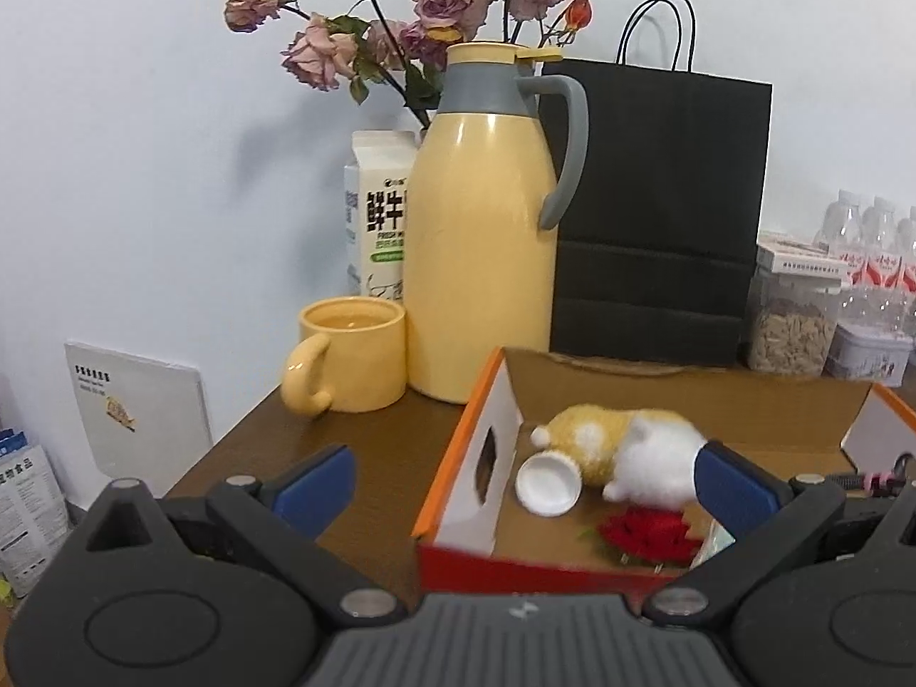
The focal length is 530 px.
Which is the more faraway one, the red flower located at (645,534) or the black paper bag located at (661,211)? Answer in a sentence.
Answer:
The black paper bag is further.
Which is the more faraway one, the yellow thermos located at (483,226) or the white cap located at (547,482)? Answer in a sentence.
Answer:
The yellow thermos is further.
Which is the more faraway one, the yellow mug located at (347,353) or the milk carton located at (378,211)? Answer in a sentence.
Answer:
The milk carton is further.
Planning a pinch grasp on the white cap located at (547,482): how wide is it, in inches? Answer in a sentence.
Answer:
I'd estimate 1.7 inches.
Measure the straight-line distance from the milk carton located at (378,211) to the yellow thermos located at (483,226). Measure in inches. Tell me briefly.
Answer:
Close to 5.7 inches.
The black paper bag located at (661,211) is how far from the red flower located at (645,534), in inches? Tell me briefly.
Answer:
Roughly 14.7 inches in a straight line.
